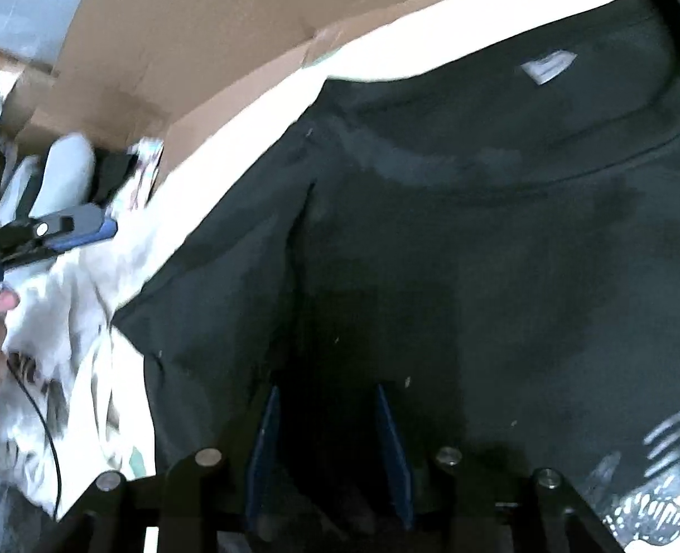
Need to know the nearer one: pixel [462, 94] or pixel [67, 108]. Answer: pixel [462, 94]
Estimate the depth separation of pixel [112, 79] relative to pixel [190, 478]. (Unit: cm) Round it. Answer: approximately 23cm
For my depth test, please say which of pixel [250, 229] and pixel [179, 33] is the farther object. Answer: pixel [179, 33]
Let me know the depth of pixel [428, 334]. (Unit: cm) Round it. Answer: approximately 12cm
